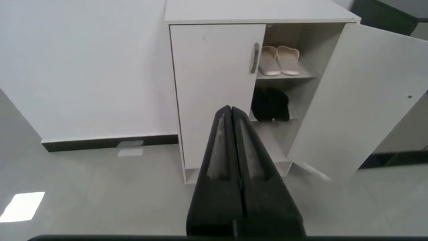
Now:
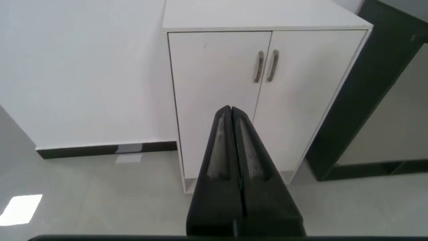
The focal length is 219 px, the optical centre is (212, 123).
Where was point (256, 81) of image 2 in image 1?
[252, 71]
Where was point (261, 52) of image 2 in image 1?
[256, 44]
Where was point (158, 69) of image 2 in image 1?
[159, 64]
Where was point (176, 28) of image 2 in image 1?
[177, 20]
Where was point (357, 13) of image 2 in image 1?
[349, 9]
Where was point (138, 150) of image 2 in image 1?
[140, 143]
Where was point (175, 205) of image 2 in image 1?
[176, 196]
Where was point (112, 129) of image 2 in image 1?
[114, 123]
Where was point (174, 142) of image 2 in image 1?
[176, 136]
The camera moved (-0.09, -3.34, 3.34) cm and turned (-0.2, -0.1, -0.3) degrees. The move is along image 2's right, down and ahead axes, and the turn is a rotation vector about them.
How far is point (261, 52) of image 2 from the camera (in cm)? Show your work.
Match in image 1: (256, 44)
Lens distortion: small
With the camera's turn undone = (256, 44) rotated by (0.2, 0.1, 0.3) degrees = (257, 43)
Parallax in y = 43 - 52 = -9 px, too small to triangulate
Estimated depth ≈ 52.7 cm
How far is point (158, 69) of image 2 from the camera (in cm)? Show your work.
Match in image 1: (159, 64)
Lens distortion: small
With the camera's turn undone = (159, 64) rotated by (0.2, 0.1, 0.3) degrees = (160, 63)
Parallax in y = 63 - 69 = -6 px, too small to triangulate
Estimated depth ≈ 81.7 cm
